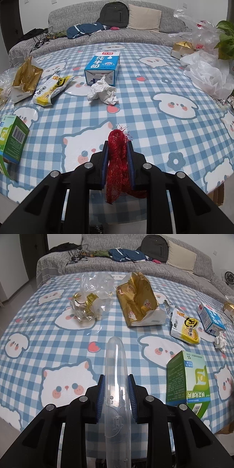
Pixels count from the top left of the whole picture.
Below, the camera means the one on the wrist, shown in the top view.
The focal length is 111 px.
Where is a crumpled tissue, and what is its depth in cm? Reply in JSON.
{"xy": [104, 92], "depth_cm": 19.3}
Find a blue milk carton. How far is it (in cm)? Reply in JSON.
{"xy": [104, 67], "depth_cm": 20.6}
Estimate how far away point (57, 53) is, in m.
0.399
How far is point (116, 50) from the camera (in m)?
0.382
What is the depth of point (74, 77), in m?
0.261
